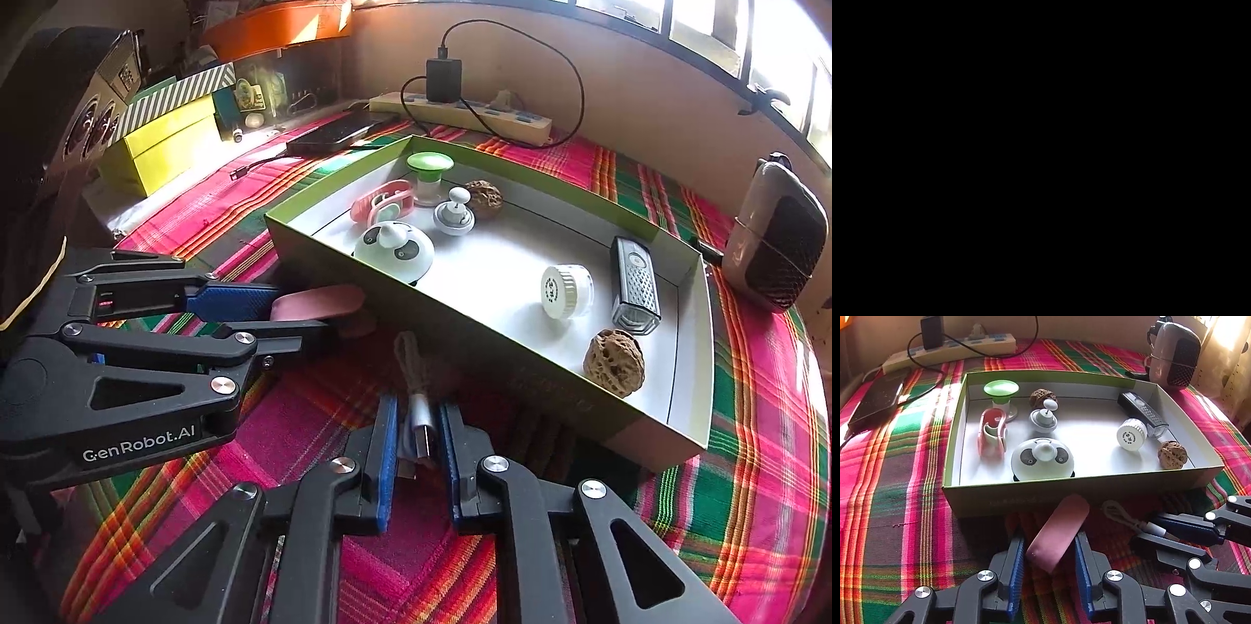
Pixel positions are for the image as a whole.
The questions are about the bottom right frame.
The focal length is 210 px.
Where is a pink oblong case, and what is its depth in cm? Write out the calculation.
Pixel: (1059, 533)
Opposite edges: (1045, 523), (1072, 539)
Span in pixels = sqrt((1072 - 1045)**2 + (539 - 523)**2) = 31 px
Real span ~ 1.7 cm
Distance = focal length * real span / span in pixels = 210 * 1.7 / 31 = 11.5 cm
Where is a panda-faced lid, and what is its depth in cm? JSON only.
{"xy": [1042, 460], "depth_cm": 14.1}
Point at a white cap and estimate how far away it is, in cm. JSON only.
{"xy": [1131, 434], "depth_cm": 17.6}
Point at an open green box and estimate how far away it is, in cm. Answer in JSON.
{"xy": [1015, 498], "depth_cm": 11.9}
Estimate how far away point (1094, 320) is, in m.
0.396
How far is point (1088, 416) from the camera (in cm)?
21.4
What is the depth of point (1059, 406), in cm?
21.8
